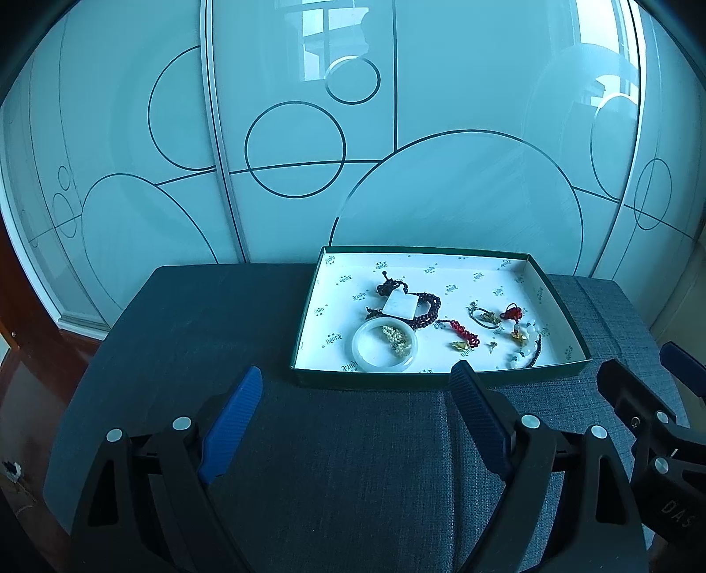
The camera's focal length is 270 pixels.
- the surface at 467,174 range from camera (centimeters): 34.0
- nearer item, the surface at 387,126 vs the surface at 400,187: surface at 387,126
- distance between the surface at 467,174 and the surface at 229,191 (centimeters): 36.9
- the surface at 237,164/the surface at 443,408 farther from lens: surface at 237,164
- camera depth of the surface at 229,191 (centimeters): 37.7
